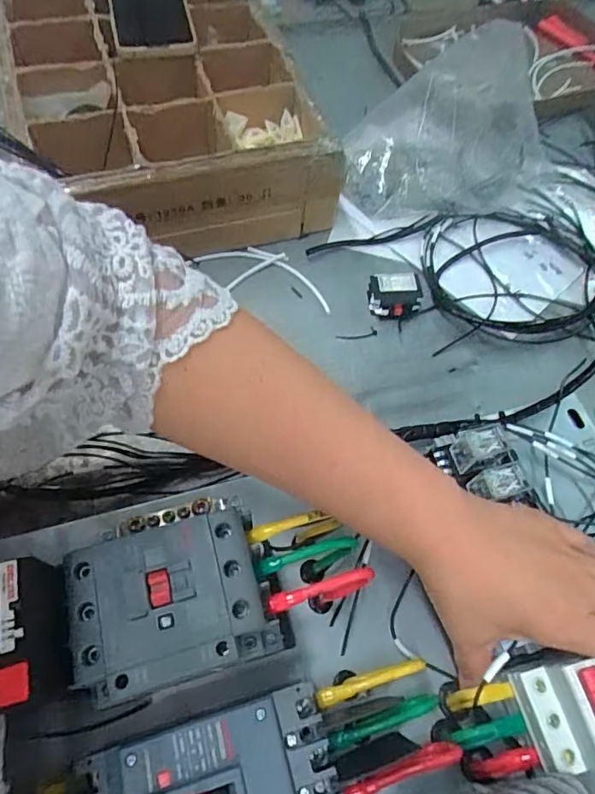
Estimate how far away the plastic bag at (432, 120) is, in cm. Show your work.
Opposite edges: (484, 24), (482, 211)
Actual size ≈ 19.1 cm
Apparent size = √((484 - 482)² + (211 - 24)²) = 187 px
Focal length ≈ 510 px
Distance = focal length · actual size / apparent size = 510 · 19.1 / 187 = 52.1 cm
